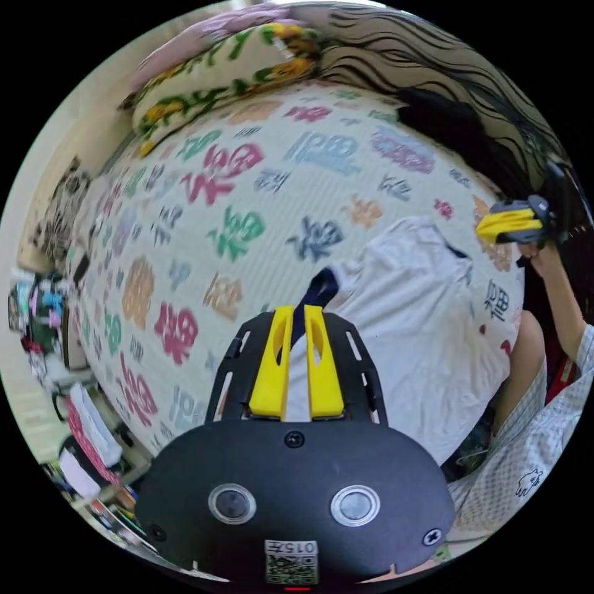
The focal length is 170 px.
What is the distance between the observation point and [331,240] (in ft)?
0.857

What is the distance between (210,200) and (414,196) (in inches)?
15.93

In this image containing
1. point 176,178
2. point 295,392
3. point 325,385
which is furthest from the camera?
point 176,178

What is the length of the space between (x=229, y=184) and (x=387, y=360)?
17.26 inches

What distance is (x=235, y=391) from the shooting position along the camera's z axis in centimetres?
6.5

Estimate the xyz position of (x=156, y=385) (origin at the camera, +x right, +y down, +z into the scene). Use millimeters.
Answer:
(-339, 194, 299)

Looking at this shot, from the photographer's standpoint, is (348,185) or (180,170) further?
(180,170)

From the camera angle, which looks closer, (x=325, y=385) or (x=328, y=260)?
(x=325, y=385)

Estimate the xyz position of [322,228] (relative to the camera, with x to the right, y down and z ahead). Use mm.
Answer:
(35, -121, 264)

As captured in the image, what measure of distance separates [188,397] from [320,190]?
477 mm

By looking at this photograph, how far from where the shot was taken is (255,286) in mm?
272

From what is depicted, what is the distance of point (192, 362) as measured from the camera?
286mm

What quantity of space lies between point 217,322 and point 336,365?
0.259 metres

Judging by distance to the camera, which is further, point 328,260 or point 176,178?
point 176,178

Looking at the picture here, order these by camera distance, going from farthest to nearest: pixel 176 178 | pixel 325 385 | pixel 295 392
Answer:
pixel 176 178 > pixel 295 392 > pixel 325 385

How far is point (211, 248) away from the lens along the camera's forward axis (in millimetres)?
288

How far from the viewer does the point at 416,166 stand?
0.254 metres

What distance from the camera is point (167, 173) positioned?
1.077ft

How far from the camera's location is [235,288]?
10.91 inches

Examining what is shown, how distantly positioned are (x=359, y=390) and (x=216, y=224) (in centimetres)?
34.3

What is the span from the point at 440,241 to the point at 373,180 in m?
0.168

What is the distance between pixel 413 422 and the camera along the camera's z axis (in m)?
0.230

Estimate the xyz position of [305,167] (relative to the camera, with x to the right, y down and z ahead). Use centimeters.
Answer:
(1.0, -26.2, 27.6)
